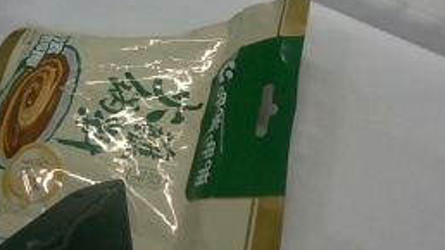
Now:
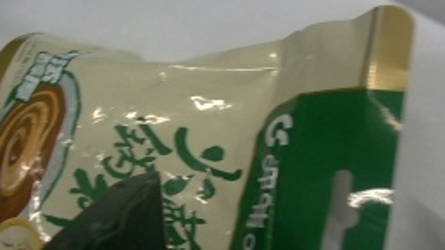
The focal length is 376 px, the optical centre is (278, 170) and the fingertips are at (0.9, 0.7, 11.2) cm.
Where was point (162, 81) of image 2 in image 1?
[143, 49]
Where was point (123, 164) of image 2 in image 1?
[115, 103]
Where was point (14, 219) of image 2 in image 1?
[32, 144]
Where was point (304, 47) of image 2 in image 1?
[242, 20]
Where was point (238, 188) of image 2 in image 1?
[201, 114]
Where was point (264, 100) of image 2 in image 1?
[218, 58]
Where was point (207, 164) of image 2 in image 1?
[177, 102]
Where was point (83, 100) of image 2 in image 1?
[83, 63]
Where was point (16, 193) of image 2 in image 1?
[33, 126]
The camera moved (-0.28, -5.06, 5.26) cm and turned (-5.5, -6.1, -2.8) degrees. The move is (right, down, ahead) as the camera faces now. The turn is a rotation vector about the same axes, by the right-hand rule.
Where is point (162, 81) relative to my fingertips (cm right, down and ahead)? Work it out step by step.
In image 1: (143, 49)
Lens distortion: small
With the camera's turn undone = (143, 49) rotated by (5.5, 6.1, 2.8) degrees = (190, 7)
Shift in y = 7 - 81 = -74 px
Pixels from centre = 7 - 170 = -163 px
Depth = (focal length * move down - pixels from centre * move ahead) / shift = (376 * (-5.06) - (-163) * 5.26) / (-74) = (-1902.56 - (-857.38)) / (-74) = -1045.18 / (-74) = 14.1 cm
Right of the camera = (x - centre x) * depth / focal length = (162 - 278) * 14.1 / 376 = -4.3 cm
Down from the camera = (y - centre y) * depth / focal length = (81 - 170) * 14.1 / 376 = -3.3 cm
From the fingertips = (right, down, depth) - fingertips = (-4.3, -3.3, 14.1) - (0.9, 0.7, 11.2) = (-5.2, -4.0, 2.9) cm
Between the fingers? no
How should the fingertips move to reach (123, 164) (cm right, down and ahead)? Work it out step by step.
In image 1: (115, 103)
Lens distortion: small
With the camera's turn undone = (115, 103) rotated by (5.5, 6.1, 2.8) degrees = (162, 62)
Shift in y = 62 - 164 = -102 px
Pixels from centre = 62 - 170 = -108 px
Depth = (focal length * move down - pixels from centre * move ahead) / shift = (376 * (-5.06) - (-108) * 5.26) / (-102) = (-1902.56 - (-568.08)) / (-102) = -1334.48 / (-102) = 13.1 cm
Right of the camera = (x - centre x) * depth / focal length = (123 - 278) * 13.1 / 376 = -5.4 cm
Down from the camera = (y - centre y) * depth / focal length = (164 - 170) * 13.1 / 376 = -0.2 cm
From the fingertips = (right, down, depth) - fingertips = (-5.4, -0.2, 13.1) - (0.9, 0.7, 11.2) = (-6.3, -0.9, 1.9) cm
Between the fingers? no
